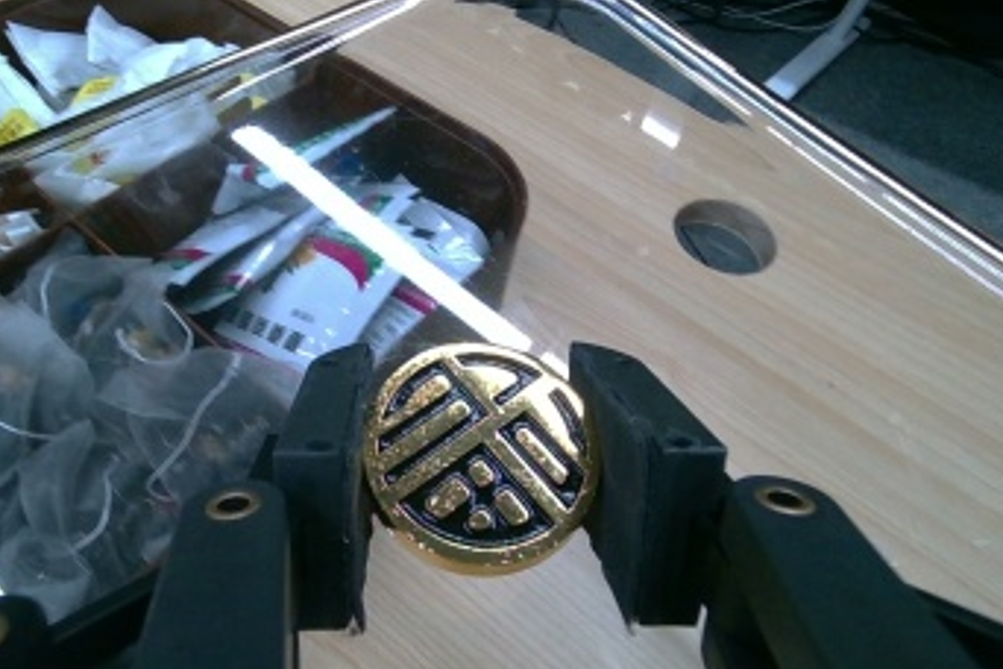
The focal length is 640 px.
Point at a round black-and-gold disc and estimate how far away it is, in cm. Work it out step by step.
Location: (482, 470)
Endpoints: (480, 344), (480, 573)
Size in pixels = 573 − 344 = 229 px
True size ≈ 3.3 cm
Distance from the camera = focal length × true size / size in pixels = 640 × 3.3 / 229 = 9.2 cm
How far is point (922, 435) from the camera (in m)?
0.25
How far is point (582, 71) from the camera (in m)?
0.38
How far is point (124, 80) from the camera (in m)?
0.26
